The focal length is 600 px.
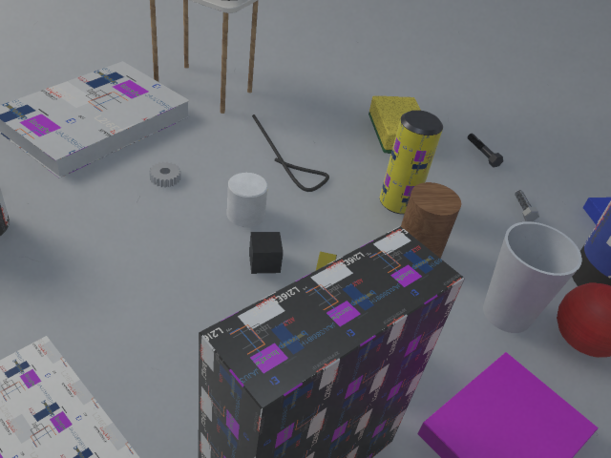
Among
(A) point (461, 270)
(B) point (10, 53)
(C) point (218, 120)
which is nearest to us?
(A) point (461, 270)

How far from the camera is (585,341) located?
0.62m

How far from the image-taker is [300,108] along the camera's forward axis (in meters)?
0.97

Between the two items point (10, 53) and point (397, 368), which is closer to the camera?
point (397, 368)

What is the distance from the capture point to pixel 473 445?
53.7cm

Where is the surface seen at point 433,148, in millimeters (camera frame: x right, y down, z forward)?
(158, -99, 734)

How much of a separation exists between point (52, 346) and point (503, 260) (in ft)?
1.53

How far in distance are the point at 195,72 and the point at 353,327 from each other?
30.10 inches

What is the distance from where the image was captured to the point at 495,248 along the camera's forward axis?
0.77 meters

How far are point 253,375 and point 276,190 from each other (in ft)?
1.64

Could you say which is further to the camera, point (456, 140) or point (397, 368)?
point (456, 140)

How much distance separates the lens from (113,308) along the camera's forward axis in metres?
0.63

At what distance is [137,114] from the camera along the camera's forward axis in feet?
2.79

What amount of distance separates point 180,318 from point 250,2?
47.0 centimetres

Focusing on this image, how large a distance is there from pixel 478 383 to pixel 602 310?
155 mm

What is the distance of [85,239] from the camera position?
27.41 inches

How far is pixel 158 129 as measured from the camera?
87.2 cm

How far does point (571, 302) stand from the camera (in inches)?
25.18

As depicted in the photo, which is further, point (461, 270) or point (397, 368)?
point (461, 270)

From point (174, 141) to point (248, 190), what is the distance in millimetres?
202

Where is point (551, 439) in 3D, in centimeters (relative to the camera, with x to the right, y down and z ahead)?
(22.8, 19.5, 55.1)

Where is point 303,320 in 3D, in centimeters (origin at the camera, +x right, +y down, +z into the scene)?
(-0.1, 5.5, 35.8)

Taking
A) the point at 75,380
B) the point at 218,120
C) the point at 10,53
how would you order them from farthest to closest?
the point at 10,53 → the point at 218,120 → the point at 75,380
